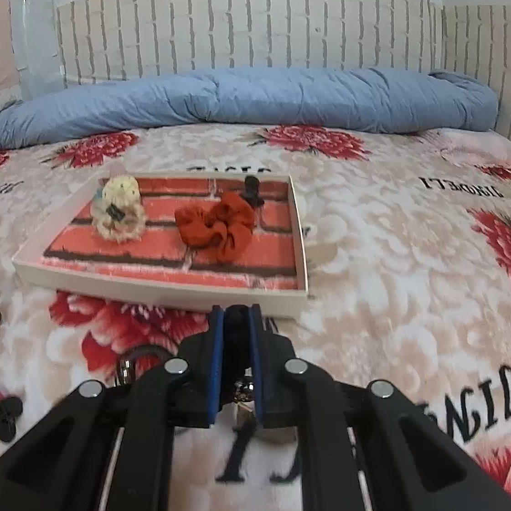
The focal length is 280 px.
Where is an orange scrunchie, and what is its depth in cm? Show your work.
Location: (227, 226)
Endpoints: (184, 242), (254, 217)
Span in the image = sqrt((254 - 184)^2 + (242 - 217)^2) = 74 px
Real span ≈ 8.5 cm
Distance from the camera = focal length * real span / span in the image = 280 * 8.5 / 74 = 32.2 cm
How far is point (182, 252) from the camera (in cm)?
32.3
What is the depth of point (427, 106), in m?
0.637
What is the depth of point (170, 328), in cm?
24.5
